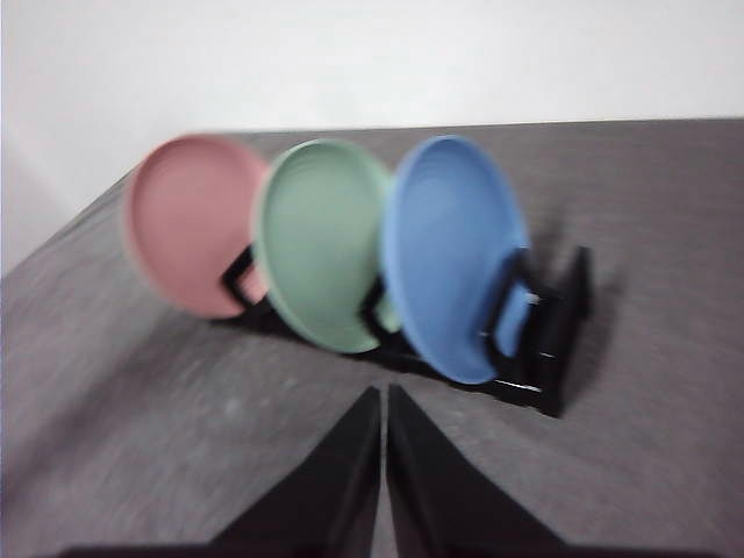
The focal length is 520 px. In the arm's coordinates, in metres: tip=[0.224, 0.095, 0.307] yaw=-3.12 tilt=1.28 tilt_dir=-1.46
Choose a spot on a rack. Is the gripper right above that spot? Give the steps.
Rack: pixel (546, 337)
Going straight down, the gripper lands: below the image
Error right in the image ≈ 0.064 m
Error up in the image ≈ 0.195 m
Image right, in the arm's axes = (cos(yaw), sin(yaw)) = (cos(-3.12), sin(-3.12)) = (-1.000, -0.022)
Image up, in the arm's axes = (-sin(yaw), cos(yaw)) = (0.022, -1.000)
Move = error right * image right + error up * image up = 0.064 * (-1.000, -0.022) + 0.195 * (0.022, -1.000) = (-0.060, -0.196) m
New position = tip + move = (0.224, 0.095) + (-0.060, -0.196) = (0.164, -0.101) m
Distance to move = sqrt((-0.060)^2 + (-0.196)^2) = 0.205 m
Lined up (within 0.02 m)? 0.205 >= 0.02, so no
